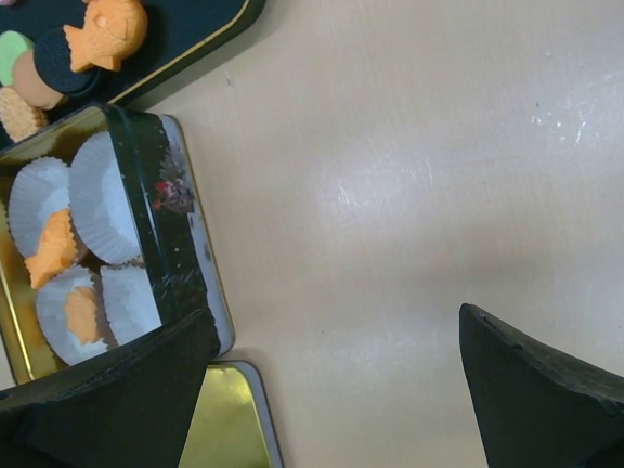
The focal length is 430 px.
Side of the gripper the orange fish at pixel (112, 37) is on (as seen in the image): left
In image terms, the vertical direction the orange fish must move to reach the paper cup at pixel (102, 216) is down.
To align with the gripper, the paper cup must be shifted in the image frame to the right.
